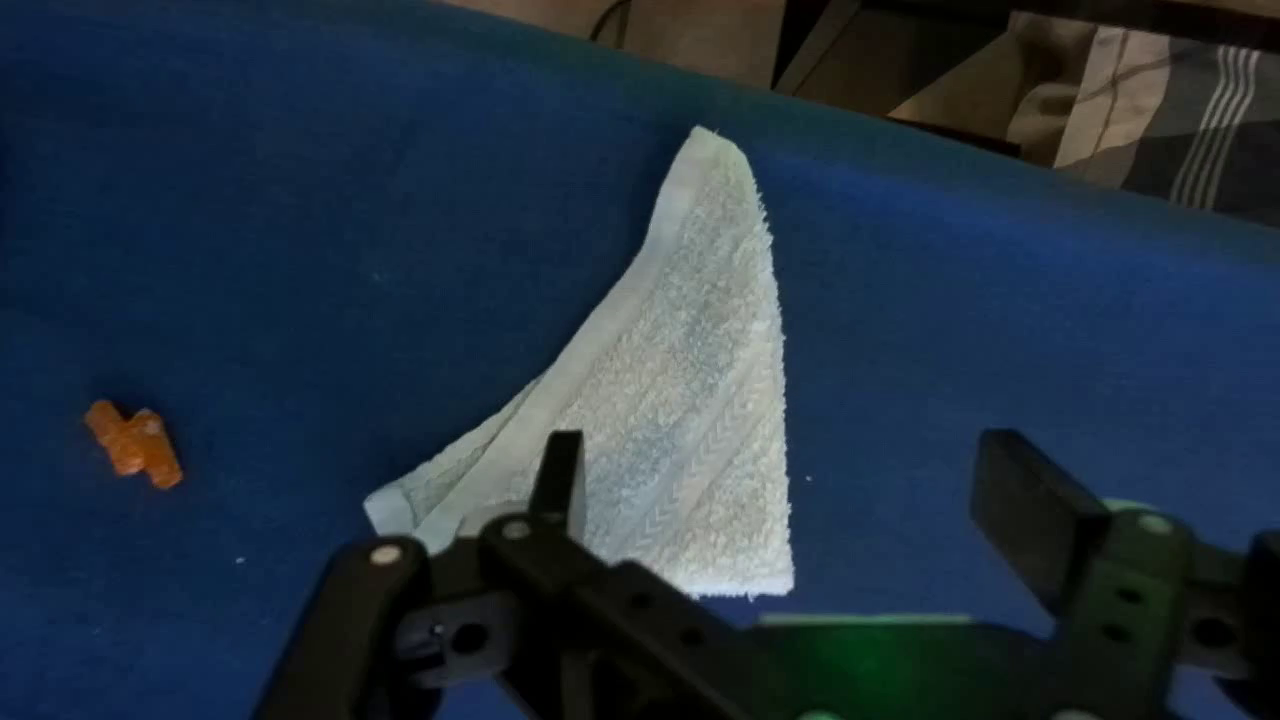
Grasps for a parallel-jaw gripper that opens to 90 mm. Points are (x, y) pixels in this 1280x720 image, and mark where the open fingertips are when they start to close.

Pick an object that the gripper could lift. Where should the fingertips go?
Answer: [[97, 471], [189, 407]]

